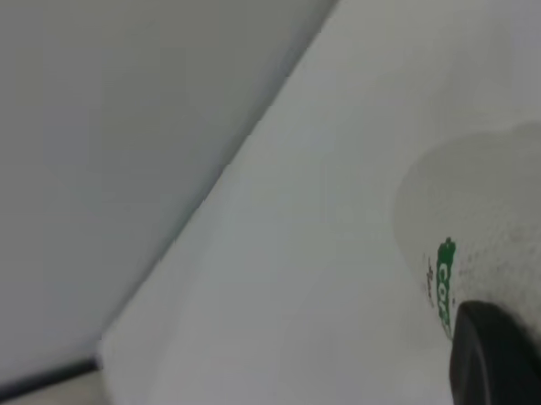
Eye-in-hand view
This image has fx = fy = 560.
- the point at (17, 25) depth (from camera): 31 cm
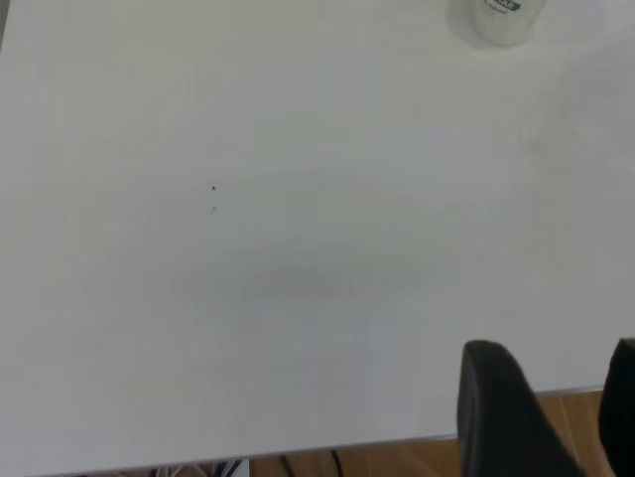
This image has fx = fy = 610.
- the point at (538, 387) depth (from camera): 47 cm
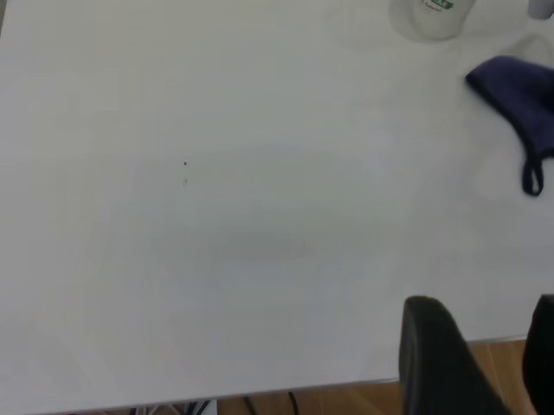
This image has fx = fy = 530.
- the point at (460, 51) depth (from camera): 61 cm
